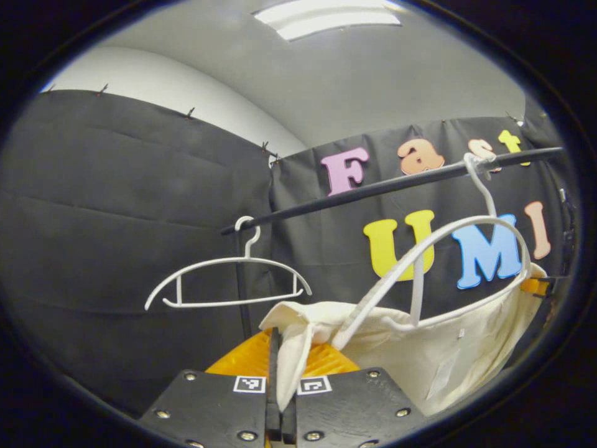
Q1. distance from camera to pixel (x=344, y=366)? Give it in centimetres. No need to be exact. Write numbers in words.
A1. eight centimetres

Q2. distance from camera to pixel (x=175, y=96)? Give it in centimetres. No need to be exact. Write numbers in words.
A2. one hundred two centimetres

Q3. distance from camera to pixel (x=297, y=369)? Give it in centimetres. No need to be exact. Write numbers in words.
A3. seven centimetres

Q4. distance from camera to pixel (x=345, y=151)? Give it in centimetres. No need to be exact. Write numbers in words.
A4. one hundred eleven centimetres

